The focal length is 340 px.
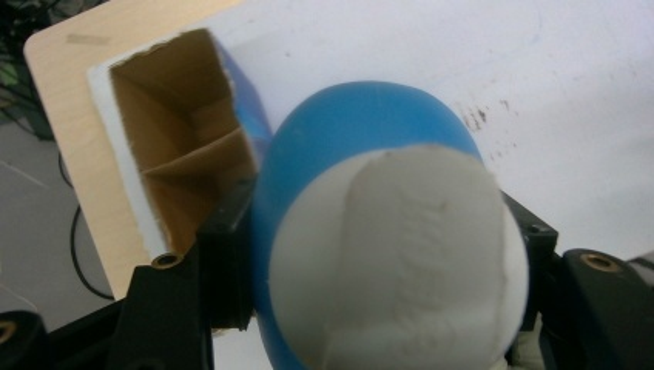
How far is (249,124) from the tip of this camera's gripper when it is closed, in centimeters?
21.9

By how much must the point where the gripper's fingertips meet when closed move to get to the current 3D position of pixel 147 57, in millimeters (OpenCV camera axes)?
(-175, -125, 191)

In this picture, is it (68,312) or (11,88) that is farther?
(68,312)

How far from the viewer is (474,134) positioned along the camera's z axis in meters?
0.430

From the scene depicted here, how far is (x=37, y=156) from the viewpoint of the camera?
4.022 feet

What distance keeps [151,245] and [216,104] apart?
0.219 metres

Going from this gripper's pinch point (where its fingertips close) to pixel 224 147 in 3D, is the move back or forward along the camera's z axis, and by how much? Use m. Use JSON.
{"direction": "forward", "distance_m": 0.193}

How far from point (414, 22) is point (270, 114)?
0.224 metres

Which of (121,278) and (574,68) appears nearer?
(574,68)

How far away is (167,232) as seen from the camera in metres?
0.294

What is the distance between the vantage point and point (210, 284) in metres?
0.078

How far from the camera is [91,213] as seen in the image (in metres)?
0.487

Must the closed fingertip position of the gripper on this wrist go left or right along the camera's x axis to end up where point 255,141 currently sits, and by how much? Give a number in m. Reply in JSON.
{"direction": "left", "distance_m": 0.075}

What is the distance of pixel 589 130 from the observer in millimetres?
422

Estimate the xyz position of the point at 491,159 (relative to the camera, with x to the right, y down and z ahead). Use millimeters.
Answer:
(210, -33, 429)

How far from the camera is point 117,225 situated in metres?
0.482

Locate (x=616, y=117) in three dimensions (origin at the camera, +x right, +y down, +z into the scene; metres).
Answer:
(0.365, -0.086, 0.420)

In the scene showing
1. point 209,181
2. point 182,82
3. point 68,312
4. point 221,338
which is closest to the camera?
point 182,82

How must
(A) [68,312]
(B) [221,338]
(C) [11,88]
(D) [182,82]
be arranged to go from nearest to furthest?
1. (D) [182,82]
2. (B) [221,338]
3. (C) [11,88]
4. (A) [68,312]

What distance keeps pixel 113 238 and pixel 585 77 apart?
67.7 centimetres

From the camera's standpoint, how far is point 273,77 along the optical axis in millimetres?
446

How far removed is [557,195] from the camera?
1.388 feet

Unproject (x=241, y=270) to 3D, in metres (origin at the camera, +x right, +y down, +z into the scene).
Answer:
(-0.020, 0.020, 0.079)

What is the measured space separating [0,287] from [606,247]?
178.5 centimetres

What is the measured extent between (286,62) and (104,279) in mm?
1181

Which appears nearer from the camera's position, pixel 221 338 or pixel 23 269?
pixel 221 338

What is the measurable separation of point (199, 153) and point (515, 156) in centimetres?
37.8
